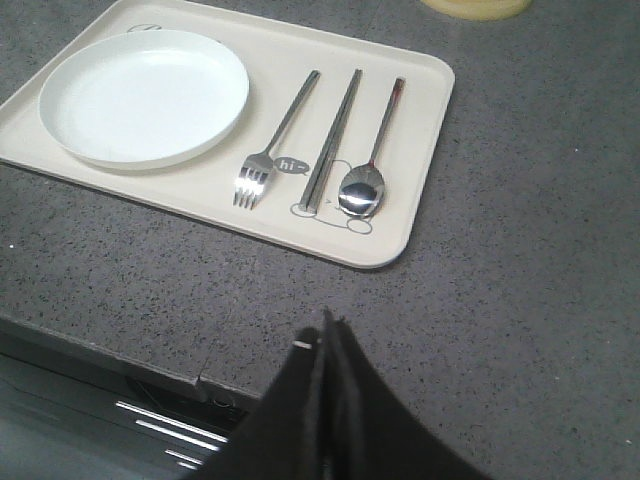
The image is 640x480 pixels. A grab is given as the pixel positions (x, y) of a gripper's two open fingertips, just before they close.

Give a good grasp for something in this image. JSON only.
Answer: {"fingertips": [[265, 133], [294, 142]]}

